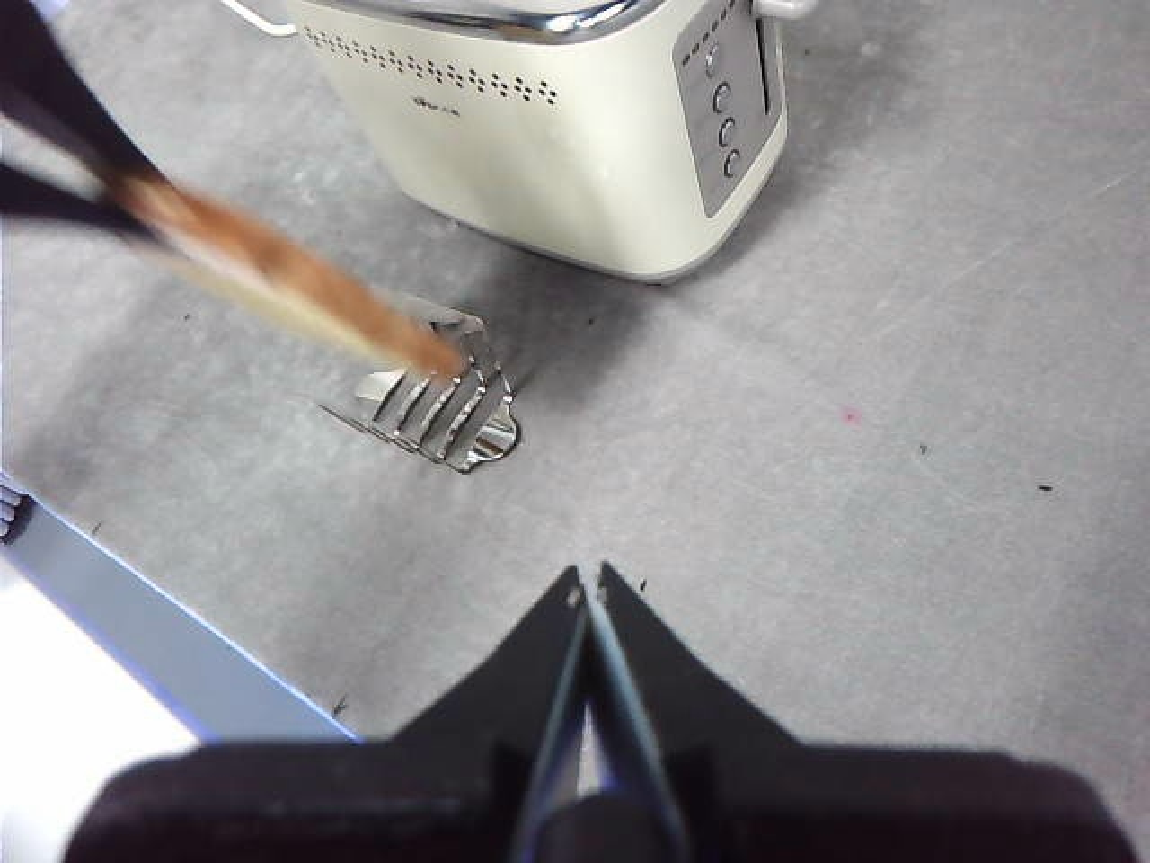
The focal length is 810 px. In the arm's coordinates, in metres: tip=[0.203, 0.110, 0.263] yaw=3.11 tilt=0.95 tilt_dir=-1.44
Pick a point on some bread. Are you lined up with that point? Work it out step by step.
Bread: at (290, 277)
Going straight down, the gripper lands at: (721, 827)
Offset right in the image ≈ -0.111 m
Offset up in the image ≈ 0.138 m
Image right, in the arm's axes = (cos(yaw), sin(yaw)) = (cos(3.11), sin(3.11)) = (-1.000, 0.032)
Image up, in the arm's axes = (-sin(yaw), cos(yaw)) = (-0.032, -1.000)
Move = offset right × image right + offset up × image up = -0.111 × (-1.000, 0.032) + 0.138 × (-0.032, -1.000) = (0.107, -0.142) m
Goal = tip + move = (0.203, 0.110) + (0.107, -0.142) = (0.310, -0.032) m
Length of the move = √(0.107² + (-0.142)²) = 0.178 m
Lined up (within 0.02 m)? 0.178 ≥ 0.02, so no
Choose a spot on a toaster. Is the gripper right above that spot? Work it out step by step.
Toaster: at (559, 126)
Going straight down, the gripper lands at: (721, 827)
Offset right in the image ≈ -0.042 m
Offset up in the image ≈ 0.271 m
Image right, in the arm's axes = (cos(yaw), sin(yaw)) = (cos(3.11), sin(3.11)) = (-1.000, 0.032)
Image up, in the arm's axes = (-sin(yaw), cos(yaw)) = (-0.032, -1.000)
Move = offset right × image right + offset up × image up = -0.042 × (-1.000, 0.032) + 0.271 × (-0.032, -1.000) = (0.033, -0.272) m
Goal = tip + move = (0.203, 0.110) + (0.033, -0.272) = (0.236, -0.162) m
Length of the move = √(0.033² + (-0.272)²) = 0.274 m
Lined up (within 0.02 m)? 0.274 ≥ 0.02, so no
